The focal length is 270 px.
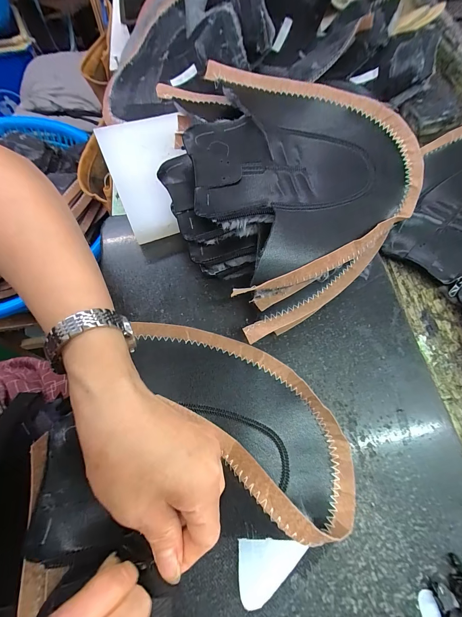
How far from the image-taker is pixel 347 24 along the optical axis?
0.412 metres

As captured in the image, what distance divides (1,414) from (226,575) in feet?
0.915

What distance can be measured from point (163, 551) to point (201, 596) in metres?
0.066

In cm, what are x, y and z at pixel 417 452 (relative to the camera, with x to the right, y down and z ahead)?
(15.9, 12.3, 22.9)

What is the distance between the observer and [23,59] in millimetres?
1052

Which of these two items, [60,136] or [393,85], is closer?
[393,85]

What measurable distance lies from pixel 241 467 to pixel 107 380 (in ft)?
0.389

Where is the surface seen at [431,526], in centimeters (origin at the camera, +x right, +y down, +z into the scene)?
(15.7, 17.0, 21.0)

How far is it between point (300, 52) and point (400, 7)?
217 mm

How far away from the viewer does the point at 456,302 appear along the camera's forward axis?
0.319 meters

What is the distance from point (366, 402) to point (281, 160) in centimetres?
23.6

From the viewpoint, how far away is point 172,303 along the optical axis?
0.274 meters

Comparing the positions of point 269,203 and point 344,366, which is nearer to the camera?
point 269,203

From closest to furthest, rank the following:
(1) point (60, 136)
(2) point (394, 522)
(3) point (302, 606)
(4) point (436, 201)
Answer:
(3) point (302, 606) → (2) point (394, 522) → (4) point (436, 201) → (1) point (60, 136)

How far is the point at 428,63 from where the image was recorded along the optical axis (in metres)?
0.378

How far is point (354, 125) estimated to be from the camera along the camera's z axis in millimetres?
276

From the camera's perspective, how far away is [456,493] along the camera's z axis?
21.9 cm

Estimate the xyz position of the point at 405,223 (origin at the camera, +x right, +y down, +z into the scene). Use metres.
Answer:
(0.219, -0.106, 0.336)

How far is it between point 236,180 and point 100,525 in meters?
0.282

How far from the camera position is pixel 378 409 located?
242 mm

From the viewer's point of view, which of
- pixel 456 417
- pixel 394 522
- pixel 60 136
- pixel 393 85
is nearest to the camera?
pixel 394 522

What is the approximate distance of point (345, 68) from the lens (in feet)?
1.413

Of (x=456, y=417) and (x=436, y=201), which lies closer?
(x=456, y=417)
